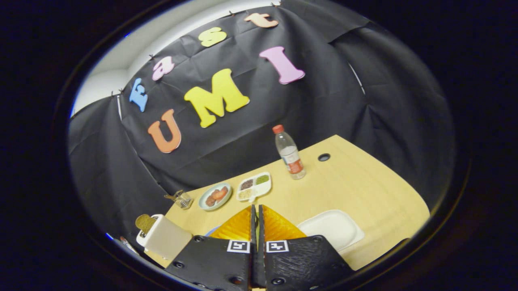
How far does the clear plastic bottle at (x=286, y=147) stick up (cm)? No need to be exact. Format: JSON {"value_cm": 23}
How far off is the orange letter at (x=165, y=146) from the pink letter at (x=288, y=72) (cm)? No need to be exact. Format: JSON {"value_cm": 104}
